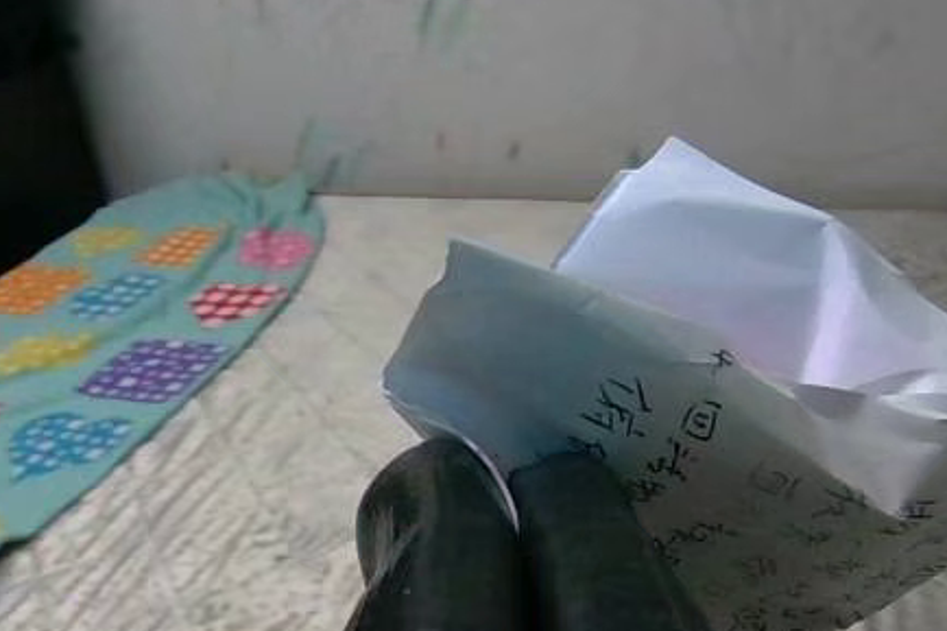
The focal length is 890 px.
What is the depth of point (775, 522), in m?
0.103
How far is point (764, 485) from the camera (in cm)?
9.9
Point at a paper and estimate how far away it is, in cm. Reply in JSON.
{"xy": [812, 437], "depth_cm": 9.6}
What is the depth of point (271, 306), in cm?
106.3
